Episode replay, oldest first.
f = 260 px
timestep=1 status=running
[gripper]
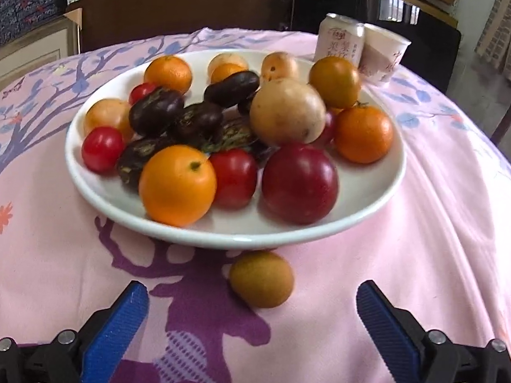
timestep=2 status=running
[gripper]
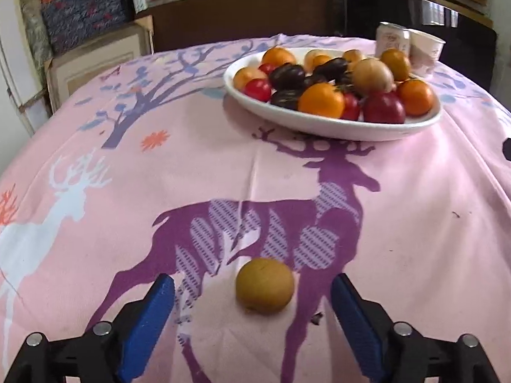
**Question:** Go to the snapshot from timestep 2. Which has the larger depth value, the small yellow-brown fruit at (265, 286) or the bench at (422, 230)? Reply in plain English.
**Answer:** Looking at the small yellow-brown fruit at (265, 286) and the bench at (422, 230), the one further back is the bench.

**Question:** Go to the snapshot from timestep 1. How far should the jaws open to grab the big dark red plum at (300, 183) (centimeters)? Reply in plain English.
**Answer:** In reality, the big dark red plum at (300, 183) is 4.0 cm wide.

